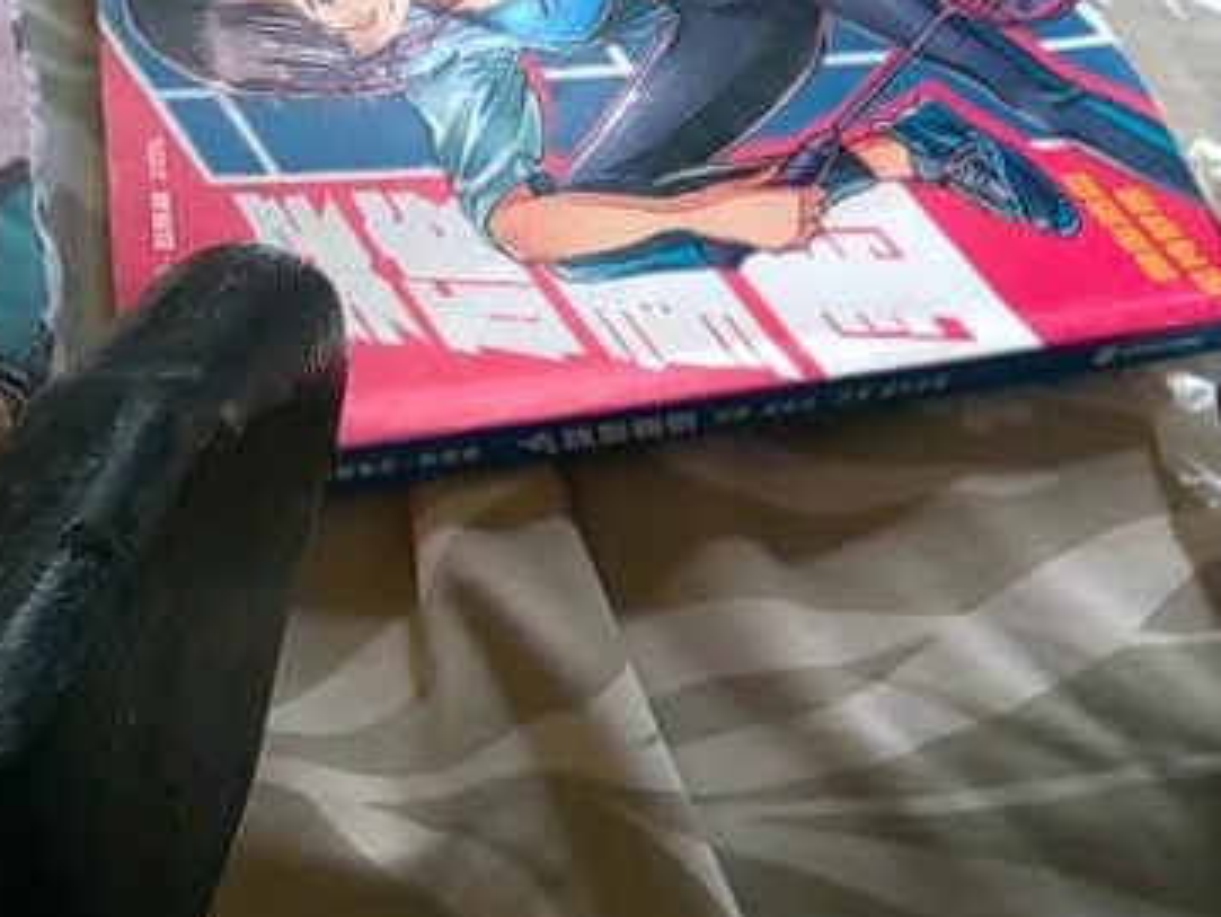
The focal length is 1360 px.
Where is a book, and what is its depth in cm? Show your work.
Location: (691, 103)
Endpoints: (107, 115), (1124, 57)
Size in pixels = √((1124 - 107)² + (115 - 57)²) = 1019 px
Real size ≈ 20.0 cm
Depth = focal length × real size / size in pixels = 1360 × 20.0 / 1019 = 26.7 cm
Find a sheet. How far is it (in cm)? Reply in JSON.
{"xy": [870, 739], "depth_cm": 22.6}
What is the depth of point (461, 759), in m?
0.21
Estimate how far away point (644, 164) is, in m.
0.24
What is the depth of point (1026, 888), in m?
0.23
